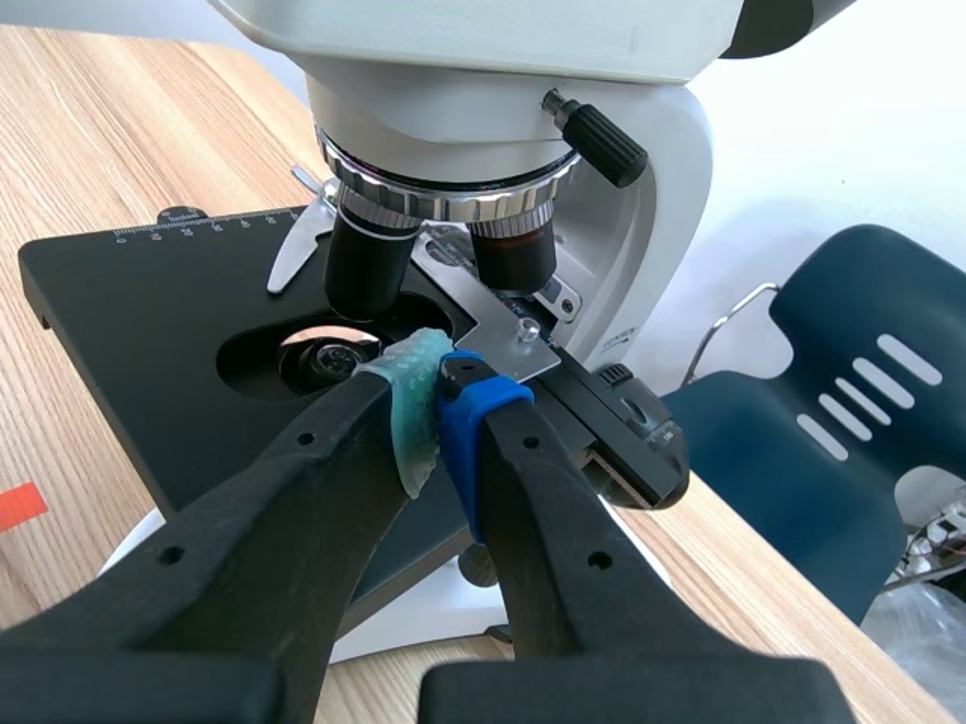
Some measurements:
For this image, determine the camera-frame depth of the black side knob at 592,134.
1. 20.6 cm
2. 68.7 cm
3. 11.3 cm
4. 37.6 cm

3

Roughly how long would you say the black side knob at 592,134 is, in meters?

0.026 m.

